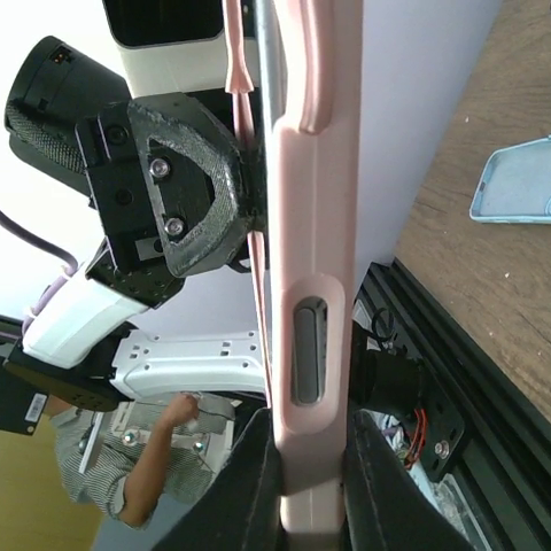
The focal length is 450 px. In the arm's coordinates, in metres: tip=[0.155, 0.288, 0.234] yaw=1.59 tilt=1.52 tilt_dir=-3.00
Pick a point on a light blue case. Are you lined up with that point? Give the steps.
Light blue case: pixel (544, 180)
Where the gripper would land, going straight down: right of the image
Offset right in the image ≈ 0.020 m (measured parallel to the ground, though from here the point appears left of the landing spot)
Offset up in the image ≈ 0.311 m
Image right, in the arm's axes = (cos(yaw), sin(yaw)) = (cos(1.59), sin(1.59)) = (-0.019, 1.000)
Image up, in the arm's axes = (-sin(yaw), cos(yaw)) = (-1.000, -0.019)
Move = offset right × image right + offset up × image up = 0.020 × (-0.019, 1.000) + 0.311 × (-1.000, -0.019) = (-0.311, 0.014) m
Target = tip + move = (0.155, 0.288) + (-0.311, 0.014) = (-0.156, 0.302) m
Length of the move = √((-0.311)² + 0.014²) = 0.311 m
Lined up (within 0.02 m)? 0.311 ≥ 0.02, so no
